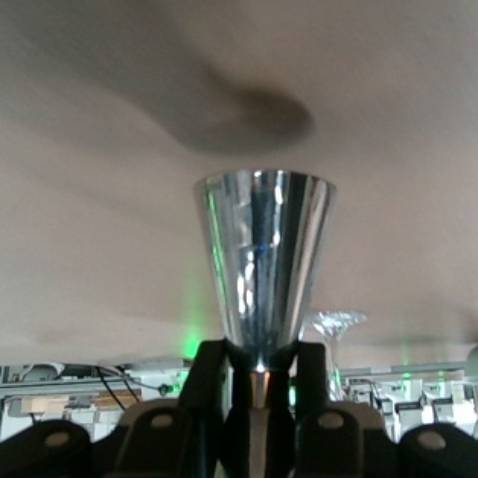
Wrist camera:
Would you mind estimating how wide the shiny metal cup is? Roughly 2.7 cm.
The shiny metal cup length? Roughly 4.4 cm.
